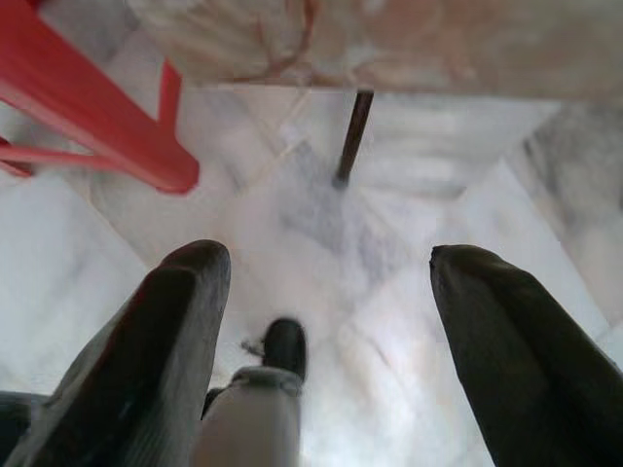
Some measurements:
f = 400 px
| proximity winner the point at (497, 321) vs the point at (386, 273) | The point at (497, 321). |
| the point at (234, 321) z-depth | 65.2 centimeters. |
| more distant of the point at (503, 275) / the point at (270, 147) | The point at (270, 147). |
